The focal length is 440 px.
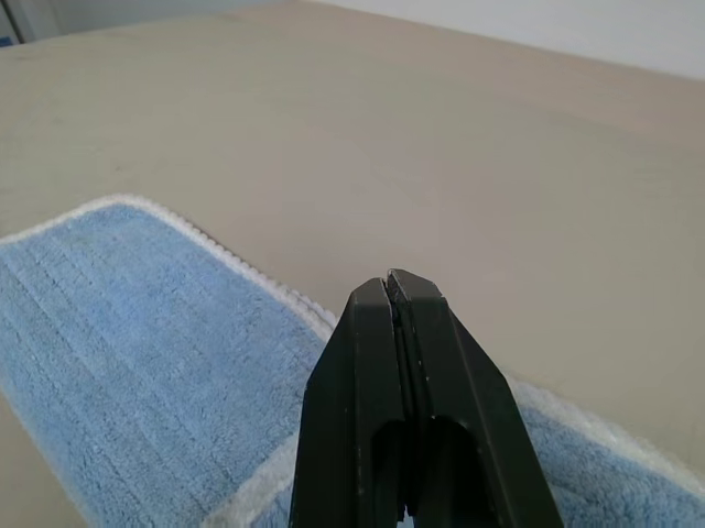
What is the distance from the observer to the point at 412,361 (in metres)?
0.07

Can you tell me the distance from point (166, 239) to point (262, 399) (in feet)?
0.43

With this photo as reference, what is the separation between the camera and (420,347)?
0.07 meters

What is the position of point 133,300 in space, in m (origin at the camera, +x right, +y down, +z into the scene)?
(-0.102, 0.018, 0.207)

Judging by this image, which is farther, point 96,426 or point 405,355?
point 96,426

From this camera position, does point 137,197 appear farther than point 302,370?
Yes

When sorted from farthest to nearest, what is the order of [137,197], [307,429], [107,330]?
[137,197], [107,330], [307,429]

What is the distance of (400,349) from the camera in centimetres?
7.0

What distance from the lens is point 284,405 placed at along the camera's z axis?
157mm

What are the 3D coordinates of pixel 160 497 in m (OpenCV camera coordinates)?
(-0.059, 0.074, 0.136)

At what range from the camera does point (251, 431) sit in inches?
5.89

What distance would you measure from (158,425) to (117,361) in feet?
0.13

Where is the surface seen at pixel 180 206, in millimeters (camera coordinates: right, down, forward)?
(-108, -37, 280)

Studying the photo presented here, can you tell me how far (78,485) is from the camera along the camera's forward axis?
142 mm

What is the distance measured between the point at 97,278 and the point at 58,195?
0.352 feet

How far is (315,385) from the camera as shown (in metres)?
0.07

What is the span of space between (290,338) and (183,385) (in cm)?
4.5

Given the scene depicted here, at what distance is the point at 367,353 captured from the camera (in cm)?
6.6

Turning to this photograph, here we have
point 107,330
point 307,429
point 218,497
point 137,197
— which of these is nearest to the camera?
point 307,429

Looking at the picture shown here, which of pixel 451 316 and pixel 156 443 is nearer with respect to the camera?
pixel 451 316

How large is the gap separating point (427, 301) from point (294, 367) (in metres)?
0.10

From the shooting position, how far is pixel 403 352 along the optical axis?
70mm
